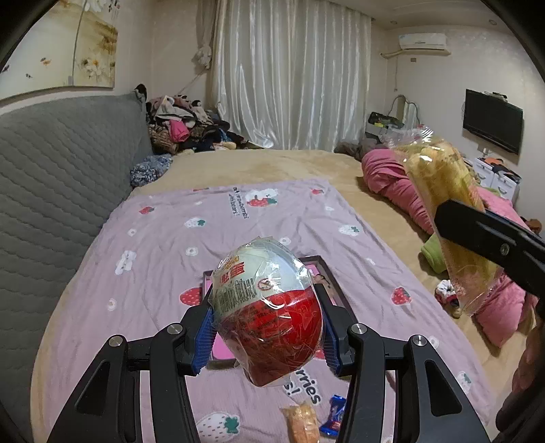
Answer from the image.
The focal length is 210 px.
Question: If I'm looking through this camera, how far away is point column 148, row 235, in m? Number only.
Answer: 0.609

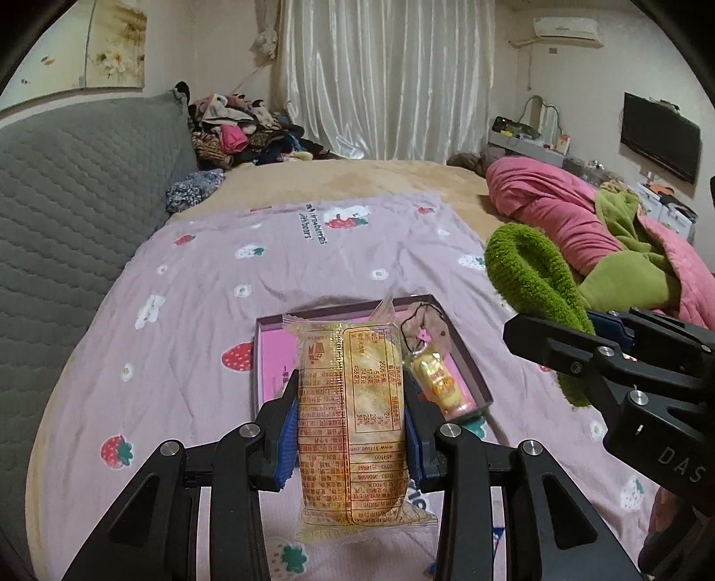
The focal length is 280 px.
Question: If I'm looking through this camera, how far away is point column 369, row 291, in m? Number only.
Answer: 0.513

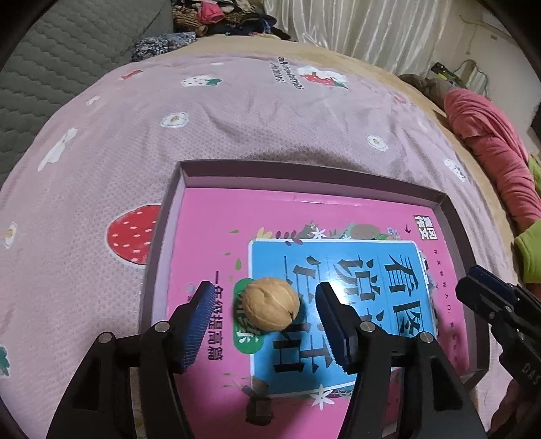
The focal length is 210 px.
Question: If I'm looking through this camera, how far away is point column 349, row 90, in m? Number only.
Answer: 0.365

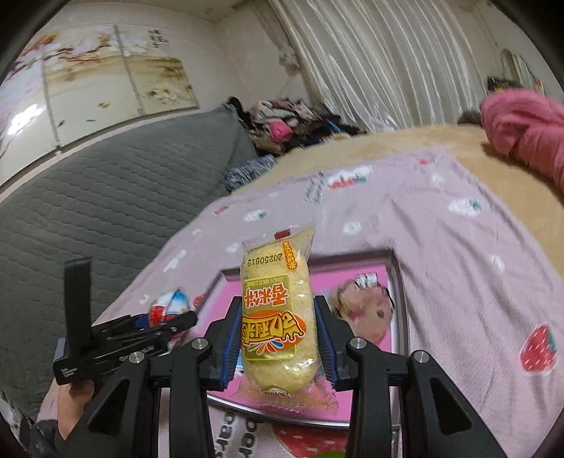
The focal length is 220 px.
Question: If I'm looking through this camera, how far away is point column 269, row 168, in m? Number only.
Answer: 1.271

